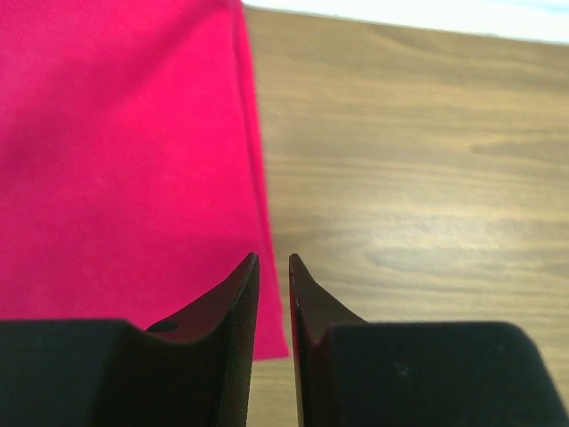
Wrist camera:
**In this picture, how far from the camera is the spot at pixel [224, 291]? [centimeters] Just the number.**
10.0

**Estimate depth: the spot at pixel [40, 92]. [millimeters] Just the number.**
193

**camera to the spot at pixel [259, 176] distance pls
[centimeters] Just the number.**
20.4

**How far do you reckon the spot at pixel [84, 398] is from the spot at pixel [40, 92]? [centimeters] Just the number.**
22.1

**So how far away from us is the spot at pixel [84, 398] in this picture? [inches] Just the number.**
1.2

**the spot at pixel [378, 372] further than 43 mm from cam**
no

